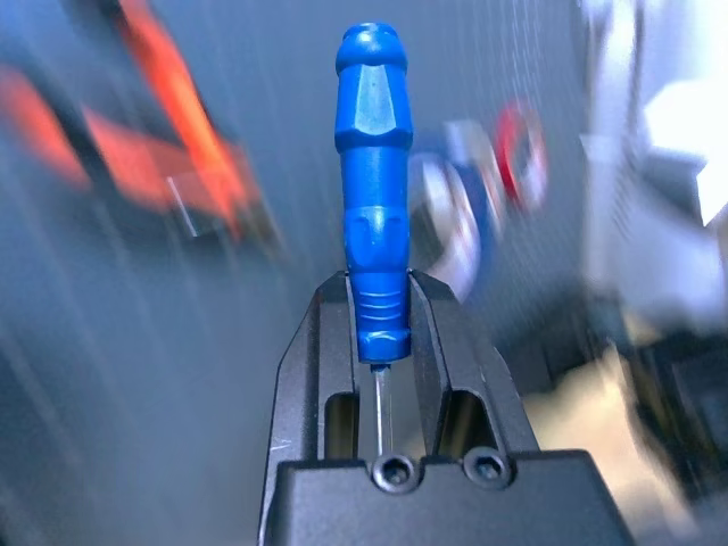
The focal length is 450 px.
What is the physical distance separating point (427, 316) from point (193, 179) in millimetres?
159

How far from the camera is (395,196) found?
0.120m

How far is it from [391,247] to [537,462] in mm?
69

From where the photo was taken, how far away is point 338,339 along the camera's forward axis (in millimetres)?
96

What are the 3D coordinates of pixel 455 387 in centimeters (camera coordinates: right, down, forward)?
(1.7, 2.1, 8.5)

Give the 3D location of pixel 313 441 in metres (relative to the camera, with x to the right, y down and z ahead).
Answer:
(-0.008, 0.028, 0.075)

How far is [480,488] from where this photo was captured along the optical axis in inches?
2.27

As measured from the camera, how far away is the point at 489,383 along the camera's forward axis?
86mm

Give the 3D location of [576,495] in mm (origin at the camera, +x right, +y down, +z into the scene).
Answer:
(27, 28, 57)

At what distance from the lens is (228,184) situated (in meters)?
0.231

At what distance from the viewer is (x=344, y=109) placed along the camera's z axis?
118 mm

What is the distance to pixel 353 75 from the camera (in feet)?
0.385

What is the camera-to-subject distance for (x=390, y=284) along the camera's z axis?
12.1 cm

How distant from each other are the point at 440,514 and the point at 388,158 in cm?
8.8

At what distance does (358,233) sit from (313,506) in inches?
2.98

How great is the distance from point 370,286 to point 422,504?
70 mm

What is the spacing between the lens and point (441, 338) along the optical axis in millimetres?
96
